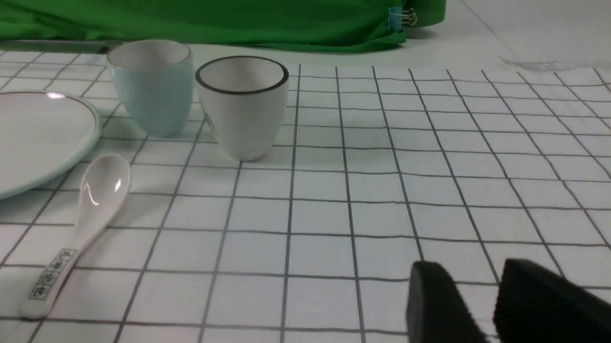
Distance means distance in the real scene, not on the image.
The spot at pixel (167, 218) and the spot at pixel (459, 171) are 0.256 m apart.
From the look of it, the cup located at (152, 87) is 0.372 m from the camera.
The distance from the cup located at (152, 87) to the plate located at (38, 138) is 0.127 m.
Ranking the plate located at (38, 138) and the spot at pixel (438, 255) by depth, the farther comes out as the plate located at (38, 138).
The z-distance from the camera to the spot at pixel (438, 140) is 0.437 m.
